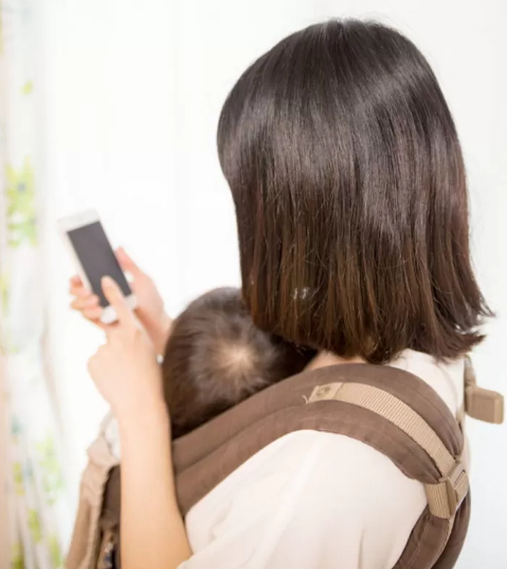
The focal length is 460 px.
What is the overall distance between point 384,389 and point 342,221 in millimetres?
160

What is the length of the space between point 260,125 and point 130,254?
610 millimetres

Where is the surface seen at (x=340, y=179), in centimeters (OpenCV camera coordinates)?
(8, -10, 42)

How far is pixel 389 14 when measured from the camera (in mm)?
823

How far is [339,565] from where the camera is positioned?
39cm

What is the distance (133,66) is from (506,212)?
734 millimetres

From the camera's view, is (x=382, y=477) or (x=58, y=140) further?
(x=58, y=140)

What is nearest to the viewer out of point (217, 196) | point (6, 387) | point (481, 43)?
point (481, 43)

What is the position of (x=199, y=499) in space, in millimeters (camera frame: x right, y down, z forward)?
(-58, 231, 494)

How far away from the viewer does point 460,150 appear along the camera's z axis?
466 mm

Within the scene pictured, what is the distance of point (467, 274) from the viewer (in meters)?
0.50

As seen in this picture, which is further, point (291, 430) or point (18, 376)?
point (18, 376)

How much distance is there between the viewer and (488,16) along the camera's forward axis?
734mm

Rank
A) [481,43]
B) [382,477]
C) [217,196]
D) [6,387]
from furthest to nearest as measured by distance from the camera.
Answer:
[217,196]
[6,387]
[481,43]
[382,477]

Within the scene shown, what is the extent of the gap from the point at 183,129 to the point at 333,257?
655mm

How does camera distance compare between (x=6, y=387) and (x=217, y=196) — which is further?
(x=217, y=196)

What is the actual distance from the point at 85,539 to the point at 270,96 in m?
0.61

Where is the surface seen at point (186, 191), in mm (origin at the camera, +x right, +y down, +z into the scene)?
(-149, -207, 1026)

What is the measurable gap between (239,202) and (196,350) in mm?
209

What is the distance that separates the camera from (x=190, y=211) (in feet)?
3.41

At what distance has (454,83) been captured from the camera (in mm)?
781

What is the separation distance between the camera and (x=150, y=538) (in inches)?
19.5

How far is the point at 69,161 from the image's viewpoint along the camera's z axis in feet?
2.78
